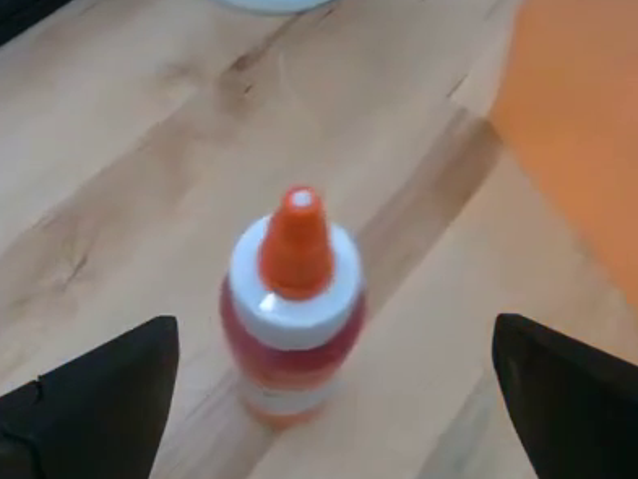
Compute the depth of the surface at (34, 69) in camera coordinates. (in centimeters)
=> 25.0
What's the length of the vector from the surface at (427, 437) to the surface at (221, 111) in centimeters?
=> 16.6
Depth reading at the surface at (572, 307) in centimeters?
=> 21.3
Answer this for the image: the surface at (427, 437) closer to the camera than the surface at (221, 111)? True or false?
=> true
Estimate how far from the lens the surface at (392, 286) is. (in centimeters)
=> 21.1
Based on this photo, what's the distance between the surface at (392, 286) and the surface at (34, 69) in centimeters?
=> 20.0
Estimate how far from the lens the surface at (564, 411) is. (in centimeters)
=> 8.4
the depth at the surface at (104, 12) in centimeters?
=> 27.1
